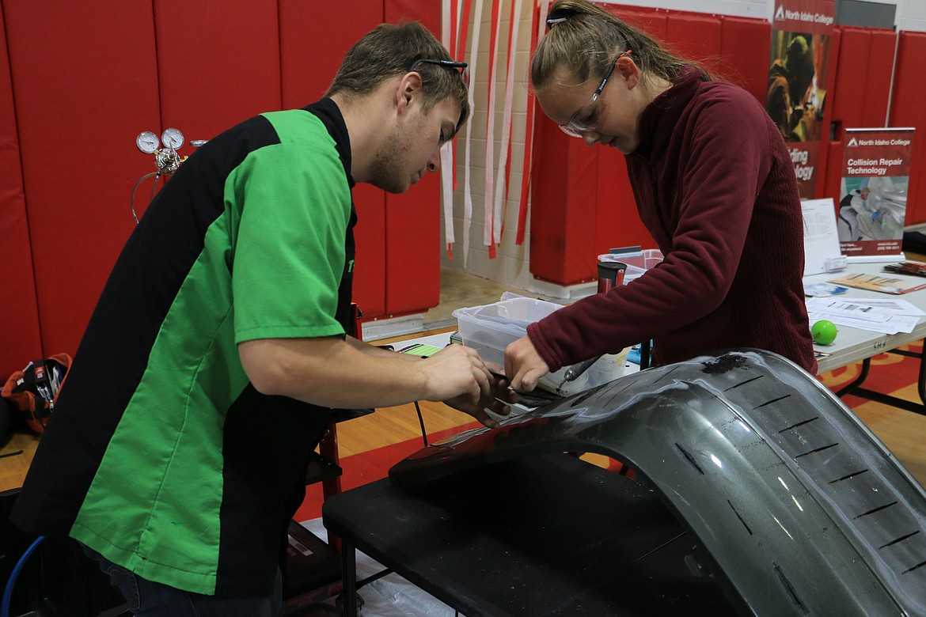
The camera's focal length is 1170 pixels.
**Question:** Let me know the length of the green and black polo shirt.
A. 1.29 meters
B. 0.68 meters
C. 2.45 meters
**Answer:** B

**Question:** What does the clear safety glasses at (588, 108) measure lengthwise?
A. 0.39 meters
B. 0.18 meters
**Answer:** B

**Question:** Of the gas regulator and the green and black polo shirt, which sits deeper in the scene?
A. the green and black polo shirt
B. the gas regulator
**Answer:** B

